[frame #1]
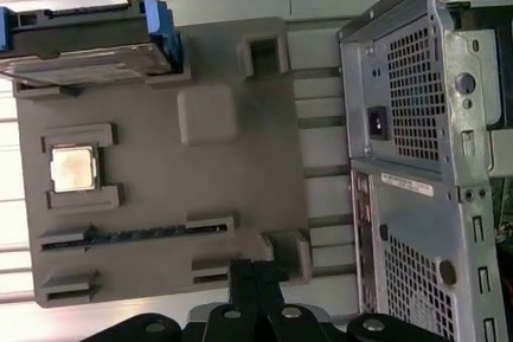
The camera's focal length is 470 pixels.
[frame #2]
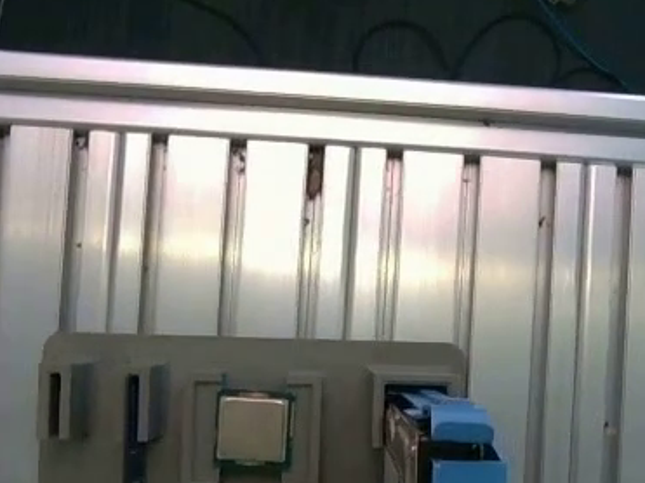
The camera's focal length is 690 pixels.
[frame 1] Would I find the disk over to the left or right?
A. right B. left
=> B
